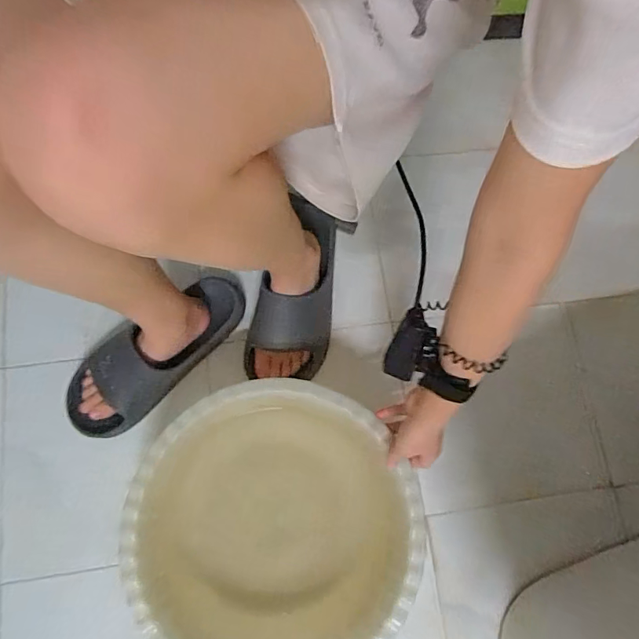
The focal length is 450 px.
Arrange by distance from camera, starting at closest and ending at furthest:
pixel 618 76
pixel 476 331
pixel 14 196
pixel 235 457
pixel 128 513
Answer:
pixel 618 76
pixel 14 196
pixel 476 331
pixel 128 513
pixel 235 457

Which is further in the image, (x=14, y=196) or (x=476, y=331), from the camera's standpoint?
(x=476, y=331)

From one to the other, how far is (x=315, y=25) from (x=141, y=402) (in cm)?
53.5

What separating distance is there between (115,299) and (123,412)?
21.6 centimetres

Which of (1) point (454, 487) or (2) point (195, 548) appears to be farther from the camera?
(1) point (454, 487)

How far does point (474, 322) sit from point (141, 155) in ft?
0.853

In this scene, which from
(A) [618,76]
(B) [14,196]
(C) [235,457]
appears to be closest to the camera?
(A) [618,76]

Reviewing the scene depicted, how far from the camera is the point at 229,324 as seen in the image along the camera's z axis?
706 millimetres

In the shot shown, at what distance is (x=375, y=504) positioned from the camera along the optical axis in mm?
672

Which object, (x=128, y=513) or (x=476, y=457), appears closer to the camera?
(x=128, y=513)

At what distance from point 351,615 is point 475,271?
19.70 inches

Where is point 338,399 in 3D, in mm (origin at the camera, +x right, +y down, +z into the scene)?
(23, 103, 569)

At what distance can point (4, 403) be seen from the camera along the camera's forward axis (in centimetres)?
66.2

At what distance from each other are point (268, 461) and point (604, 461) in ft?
1.731

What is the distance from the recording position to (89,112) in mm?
215

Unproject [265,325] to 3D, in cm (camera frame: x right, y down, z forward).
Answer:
(-8.2, 1.1, 67.9)

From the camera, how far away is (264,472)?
2.160 ft

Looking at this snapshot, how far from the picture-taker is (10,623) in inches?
22.92

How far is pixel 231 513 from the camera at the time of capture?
2.009ft

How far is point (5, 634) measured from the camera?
0.575 meters

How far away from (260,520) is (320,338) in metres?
0.274

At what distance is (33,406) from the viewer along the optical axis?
66.8 cm

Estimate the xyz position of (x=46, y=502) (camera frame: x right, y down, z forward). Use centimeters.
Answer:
(-40.0, 26.9, 65.3)
